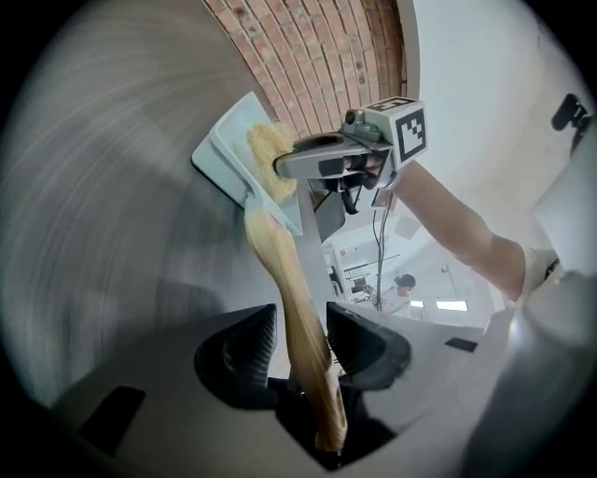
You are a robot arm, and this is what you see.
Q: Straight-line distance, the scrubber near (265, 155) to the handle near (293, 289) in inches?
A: 5.3
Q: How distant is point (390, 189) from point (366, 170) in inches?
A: 3.3
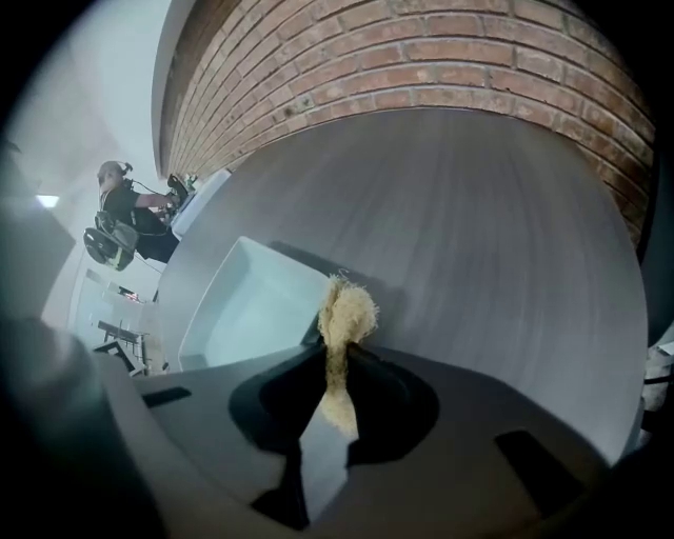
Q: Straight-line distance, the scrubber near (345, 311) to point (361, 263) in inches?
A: 2.3
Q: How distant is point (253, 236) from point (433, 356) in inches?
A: 11.2
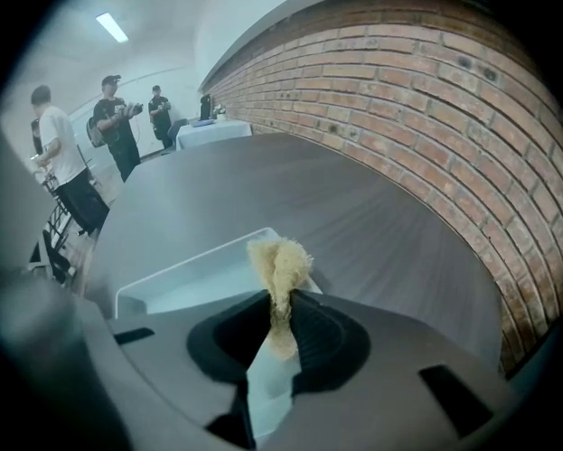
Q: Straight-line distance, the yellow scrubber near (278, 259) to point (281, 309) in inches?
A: 1.6
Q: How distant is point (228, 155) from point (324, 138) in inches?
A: 16.4
